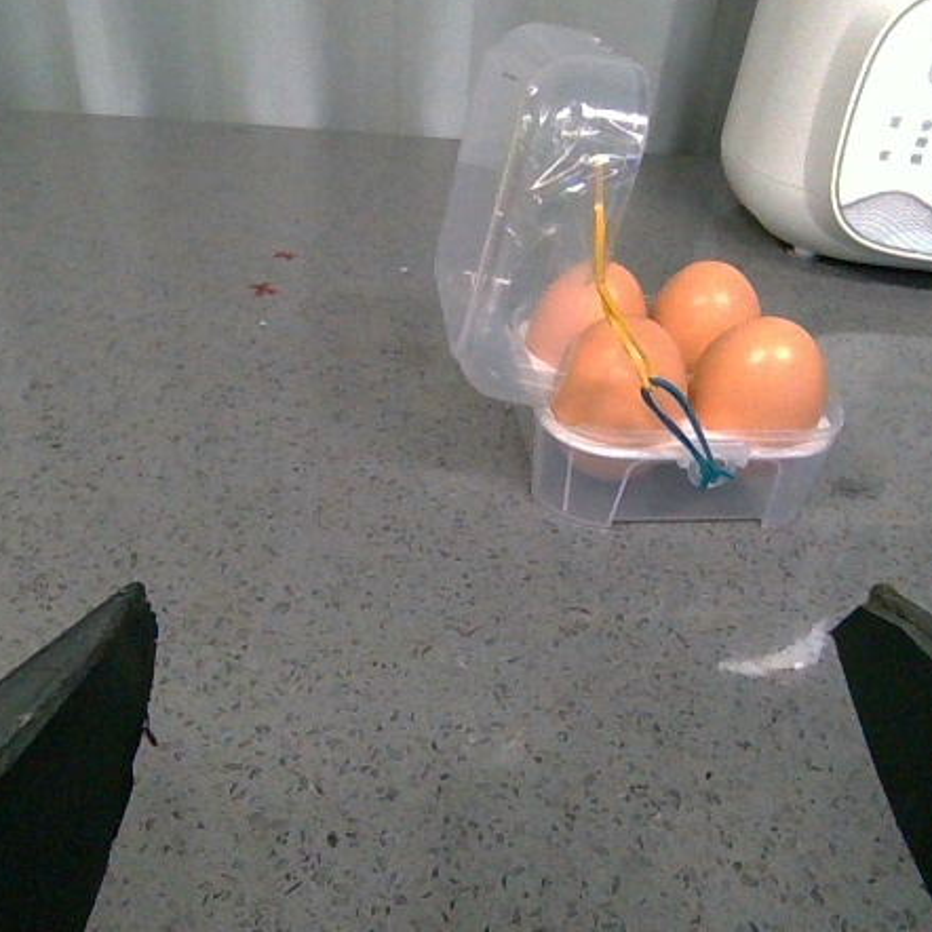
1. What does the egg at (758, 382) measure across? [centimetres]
3.9 cm.
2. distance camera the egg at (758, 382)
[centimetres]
25.5 cm.
